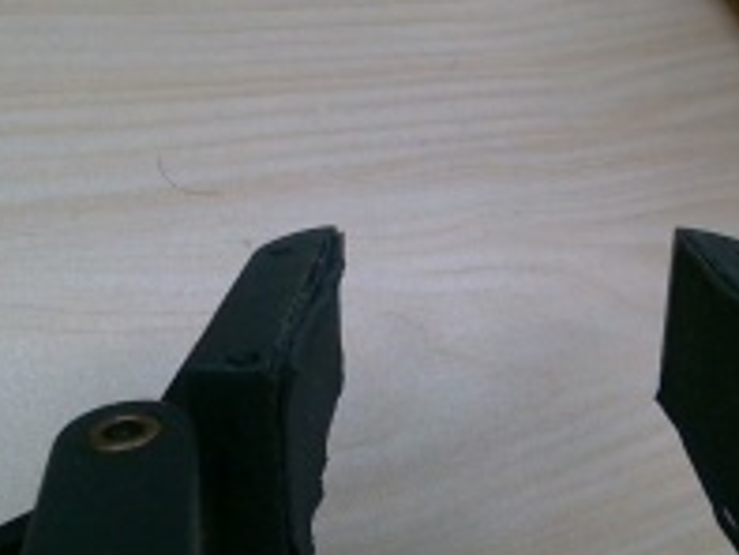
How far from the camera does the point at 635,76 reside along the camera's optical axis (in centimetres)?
20.0

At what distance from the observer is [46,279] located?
14.9 cm

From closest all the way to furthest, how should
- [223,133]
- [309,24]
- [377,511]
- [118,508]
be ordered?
[118,508] < [377,511] < [223,133] < [309,24]

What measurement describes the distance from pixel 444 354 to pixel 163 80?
0.086 m

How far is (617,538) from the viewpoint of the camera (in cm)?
13.6

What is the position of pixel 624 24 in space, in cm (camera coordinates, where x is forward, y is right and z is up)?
(21.0, 6.8, 6.8)

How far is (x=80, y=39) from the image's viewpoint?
0.593 ft

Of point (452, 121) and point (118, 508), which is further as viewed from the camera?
point (452, 121)

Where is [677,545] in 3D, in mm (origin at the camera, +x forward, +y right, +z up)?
(137, 53, -46)

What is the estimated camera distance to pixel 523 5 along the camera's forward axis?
0.208 meters

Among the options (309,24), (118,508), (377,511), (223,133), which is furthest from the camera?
(309,24)

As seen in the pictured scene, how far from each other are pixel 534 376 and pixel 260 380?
87mm

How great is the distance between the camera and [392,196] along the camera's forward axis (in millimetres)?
169

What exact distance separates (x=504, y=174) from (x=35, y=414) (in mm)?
103

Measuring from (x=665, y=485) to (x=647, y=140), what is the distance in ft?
0.278

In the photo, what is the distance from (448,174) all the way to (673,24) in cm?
8.9

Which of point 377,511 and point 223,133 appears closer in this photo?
point 377,511

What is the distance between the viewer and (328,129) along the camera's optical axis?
6.96 inches

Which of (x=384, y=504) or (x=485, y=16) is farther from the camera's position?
(x=485, y=16)

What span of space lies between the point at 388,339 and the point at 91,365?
0.168 feet

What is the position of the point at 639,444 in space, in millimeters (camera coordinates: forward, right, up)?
(146, 50, -31)

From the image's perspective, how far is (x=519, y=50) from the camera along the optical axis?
199 millimetres

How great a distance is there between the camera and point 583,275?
16.5cm
